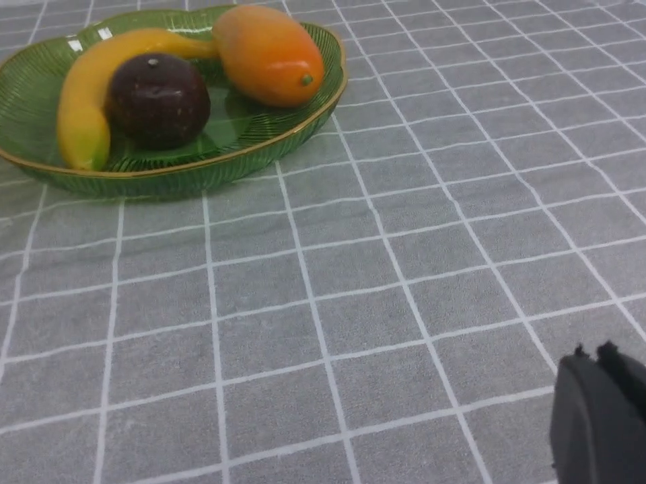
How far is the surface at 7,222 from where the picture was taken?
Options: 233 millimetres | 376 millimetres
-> 376 millimetres
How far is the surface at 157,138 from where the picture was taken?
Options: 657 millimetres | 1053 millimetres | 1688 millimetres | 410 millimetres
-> 410 millimetres
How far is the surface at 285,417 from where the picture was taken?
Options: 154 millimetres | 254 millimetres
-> 254 millimetres
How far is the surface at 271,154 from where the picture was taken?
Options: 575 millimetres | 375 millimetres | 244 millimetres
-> 375 millimetres
